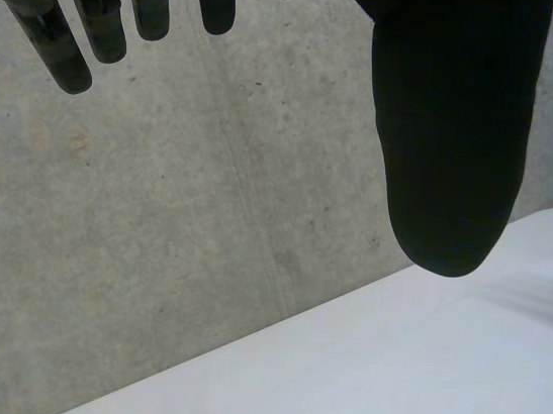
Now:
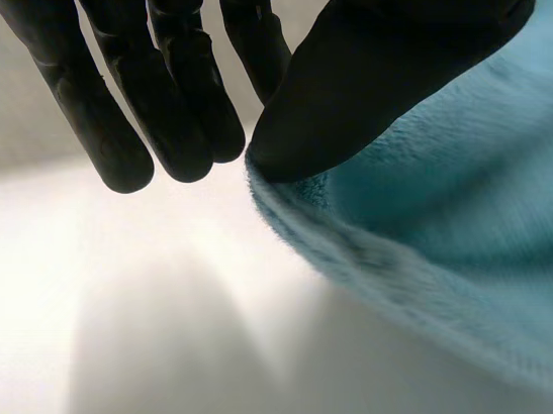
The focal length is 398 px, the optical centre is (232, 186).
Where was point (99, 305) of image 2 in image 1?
out of view
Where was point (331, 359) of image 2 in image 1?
out of view
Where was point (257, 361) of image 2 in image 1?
out of view
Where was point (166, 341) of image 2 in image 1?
out of view
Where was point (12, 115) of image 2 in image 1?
[137, 327]
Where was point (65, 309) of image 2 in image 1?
out of view
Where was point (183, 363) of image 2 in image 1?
out of view
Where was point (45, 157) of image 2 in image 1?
[169, 361]
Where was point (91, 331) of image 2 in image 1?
out of view
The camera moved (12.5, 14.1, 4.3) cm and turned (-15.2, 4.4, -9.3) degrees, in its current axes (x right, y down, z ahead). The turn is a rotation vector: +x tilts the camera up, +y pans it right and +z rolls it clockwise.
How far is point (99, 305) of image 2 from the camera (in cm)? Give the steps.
Match in image 1: out of view, so can't triangulate
Depth ≈ 32.9 cm
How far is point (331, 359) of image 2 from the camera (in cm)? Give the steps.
Match in image 1: out of view, so can't triangulate
Depth ≈ 28.9 cm
